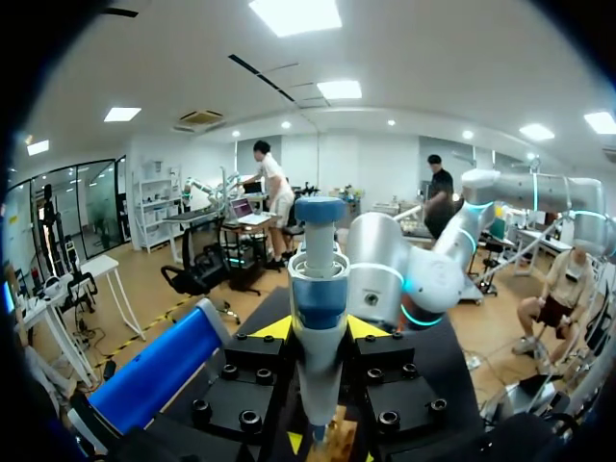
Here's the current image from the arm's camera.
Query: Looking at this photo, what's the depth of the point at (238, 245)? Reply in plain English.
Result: About 6.7 feet from the camera.
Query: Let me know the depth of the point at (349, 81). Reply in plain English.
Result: Approximately 7.0 feet.
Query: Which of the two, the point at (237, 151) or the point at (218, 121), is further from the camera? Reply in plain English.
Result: The point at (237, 151) is deeper.
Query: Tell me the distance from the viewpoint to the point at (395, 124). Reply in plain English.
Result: Somewhere near 12.5 feet.
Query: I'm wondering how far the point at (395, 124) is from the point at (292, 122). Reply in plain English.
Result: approx 7.7 feet
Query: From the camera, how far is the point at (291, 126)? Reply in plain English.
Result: 14.6 feet.
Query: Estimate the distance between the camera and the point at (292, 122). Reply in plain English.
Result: It's about 13.6 feet away.
